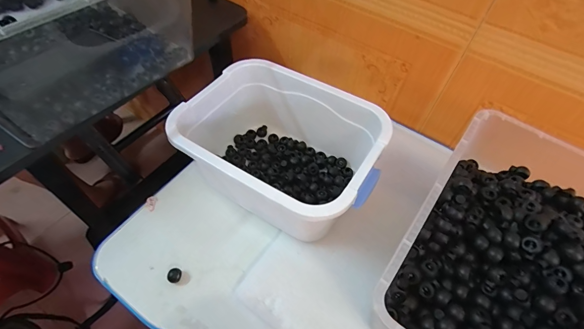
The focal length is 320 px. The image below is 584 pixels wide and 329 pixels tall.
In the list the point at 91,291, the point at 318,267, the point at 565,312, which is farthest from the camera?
the point at 91,291

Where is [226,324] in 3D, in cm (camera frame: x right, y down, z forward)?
(-7.8, 19.1, 37.4)

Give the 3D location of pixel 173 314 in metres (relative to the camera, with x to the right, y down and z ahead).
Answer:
(-0.143, 0.180, 0.379)

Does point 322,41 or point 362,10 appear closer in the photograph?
point 362,10

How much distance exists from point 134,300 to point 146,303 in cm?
1.6

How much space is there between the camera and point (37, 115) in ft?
1.33

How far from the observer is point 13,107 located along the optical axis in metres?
0.39

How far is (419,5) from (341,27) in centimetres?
13.5

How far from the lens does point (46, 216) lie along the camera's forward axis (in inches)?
49.67

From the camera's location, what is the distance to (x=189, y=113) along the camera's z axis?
16.59 inches

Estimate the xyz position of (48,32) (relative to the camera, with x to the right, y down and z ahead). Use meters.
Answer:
(-0.358, -0.193, 0.468)

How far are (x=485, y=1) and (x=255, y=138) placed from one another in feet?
1.20

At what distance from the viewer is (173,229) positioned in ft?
1.46

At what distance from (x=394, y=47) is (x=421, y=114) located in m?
0.13

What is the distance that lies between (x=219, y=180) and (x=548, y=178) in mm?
437

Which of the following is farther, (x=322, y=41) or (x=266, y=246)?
(x=322, y=41)

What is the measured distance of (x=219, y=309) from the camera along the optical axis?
381 mm

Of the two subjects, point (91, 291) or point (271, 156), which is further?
point (91, 291)

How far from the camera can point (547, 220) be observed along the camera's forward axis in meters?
0.30

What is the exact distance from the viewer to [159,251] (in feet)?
1.39

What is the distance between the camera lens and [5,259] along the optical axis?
0.90m

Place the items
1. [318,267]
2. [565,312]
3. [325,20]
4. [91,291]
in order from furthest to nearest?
[91,291] → [325,20] → [318,267] → [565,312]

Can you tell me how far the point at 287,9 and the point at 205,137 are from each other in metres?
0.28
